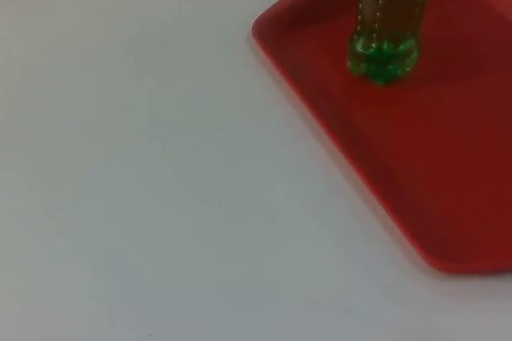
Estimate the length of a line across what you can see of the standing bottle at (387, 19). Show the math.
True span: about 5.3 cm
Endpoints: (358, 15), (420, 25)
Apparent span = sqrt((420 - 358)^2 + (25 - 15)^2) = 63 px
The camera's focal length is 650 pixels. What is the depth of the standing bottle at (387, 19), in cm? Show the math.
Depth = focal length * true span / apparent span = 650 * 5.3 / 63 = 54.7 cm
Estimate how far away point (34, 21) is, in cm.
71.5
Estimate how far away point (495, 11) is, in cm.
65.4
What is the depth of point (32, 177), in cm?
55.8
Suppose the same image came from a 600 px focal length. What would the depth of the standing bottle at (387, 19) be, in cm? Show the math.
Depth = focal length * true span / apparent span = 600 * 5.3 / 63 = 50.5 cm
